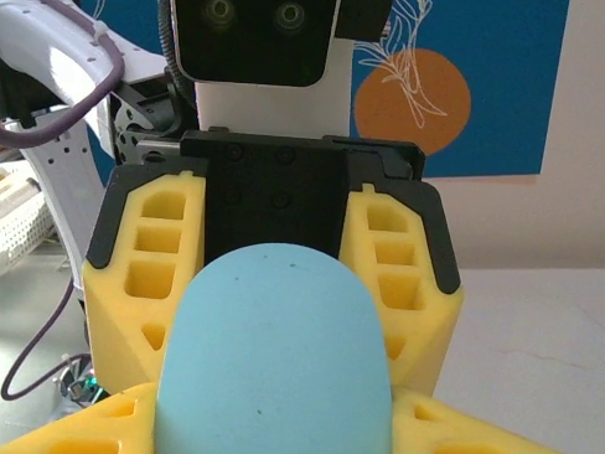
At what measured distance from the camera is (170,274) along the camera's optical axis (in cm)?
11.1

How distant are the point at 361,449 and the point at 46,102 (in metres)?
0.457

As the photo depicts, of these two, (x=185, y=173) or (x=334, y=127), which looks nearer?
(x=185, y=173)

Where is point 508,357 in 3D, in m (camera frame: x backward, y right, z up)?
(-0.594, 0.247, -0.157)

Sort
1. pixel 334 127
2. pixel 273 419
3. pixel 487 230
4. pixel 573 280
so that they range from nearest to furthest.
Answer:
pixel 273 419 → pixel 334 127 → pixel 573 280 → pixel 487 230

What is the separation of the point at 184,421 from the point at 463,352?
1.928 feet

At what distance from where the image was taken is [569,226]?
77.8 cm

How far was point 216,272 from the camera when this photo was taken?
0.317 feet

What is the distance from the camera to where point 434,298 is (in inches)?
4.40

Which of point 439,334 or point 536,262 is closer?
point 439,334

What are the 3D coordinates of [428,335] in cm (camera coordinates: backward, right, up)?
(-10.5, 2.7, -2.3)

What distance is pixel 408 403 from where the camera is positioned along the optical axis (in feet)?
0.273

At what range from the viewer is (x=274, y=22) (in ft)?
0.410

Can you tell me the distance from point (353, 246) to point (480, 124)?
0.656m

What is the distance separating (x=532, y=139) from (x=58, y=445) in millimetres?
762

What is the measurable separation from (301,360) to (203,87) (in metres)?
0.104

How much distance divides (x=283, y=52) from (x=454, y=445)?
0.336ft

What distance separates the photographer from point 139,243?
0.118m

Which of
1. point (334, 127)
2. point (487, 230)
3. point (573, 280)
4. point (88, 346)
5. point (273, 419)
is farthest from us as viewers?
point (487, 230)

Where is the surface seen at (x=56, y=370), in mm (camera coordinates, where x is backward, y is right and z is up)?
(-609, -323, -188)

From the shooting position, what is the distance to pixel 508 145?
0.726 metres

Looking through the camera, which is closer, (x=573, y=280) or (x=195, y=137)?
(x=195, y=137)

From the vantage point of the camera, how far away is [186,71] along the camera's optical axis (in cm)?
13.3
